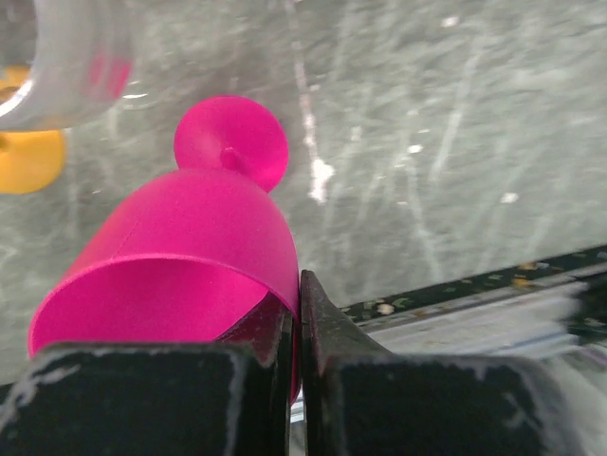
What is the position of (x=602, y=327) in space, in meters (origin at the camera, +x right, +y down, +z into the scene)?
(0.331, 0.106, 0.404)

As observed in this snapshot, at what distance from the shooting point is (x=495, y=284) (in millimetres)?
378

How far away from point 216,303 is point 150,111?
0.164 meters

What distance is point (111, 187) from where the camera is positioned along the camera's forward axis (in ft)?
0.906

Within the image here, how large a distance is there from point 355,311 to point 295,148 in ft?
0.551

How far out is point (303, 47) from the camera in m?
0.262

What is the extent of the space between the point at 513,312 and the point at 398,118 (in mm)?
244

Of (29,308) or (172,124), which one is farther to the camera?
(29,308)

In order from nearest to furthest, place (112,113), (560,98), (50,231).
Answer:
1. (112,113)
2. (50,231)
3. (560,98)

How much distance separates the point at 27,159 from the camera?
0.257 m

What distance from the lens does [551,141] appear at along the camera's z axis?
0.318 metres

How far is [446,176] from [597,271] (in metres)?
0.216

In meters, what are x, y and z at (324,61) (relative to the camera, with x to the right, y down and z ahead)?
(0.016, -0.122, 0.268)

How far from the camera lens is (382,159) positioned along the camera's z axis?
0.987 ft

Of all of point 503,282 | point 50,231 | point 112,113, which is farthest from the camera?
point 503,282

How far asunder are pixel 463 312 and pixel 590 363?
0.177 m

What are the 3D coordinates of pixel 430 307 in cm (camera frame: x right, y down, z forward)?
(12.8, 7.7, 37.2)

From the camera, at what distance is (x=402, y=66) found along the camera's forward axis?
0.910ft

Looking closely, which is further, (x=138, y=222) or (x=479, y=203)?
(x=479, y=203)

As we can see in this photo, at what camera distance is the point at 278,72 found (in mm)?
266

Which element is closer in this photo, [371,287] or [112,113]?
[112,113]

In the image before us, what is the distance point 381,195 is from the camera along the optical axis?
0.312 metres

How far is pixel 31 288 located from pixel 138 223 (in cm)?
25.7
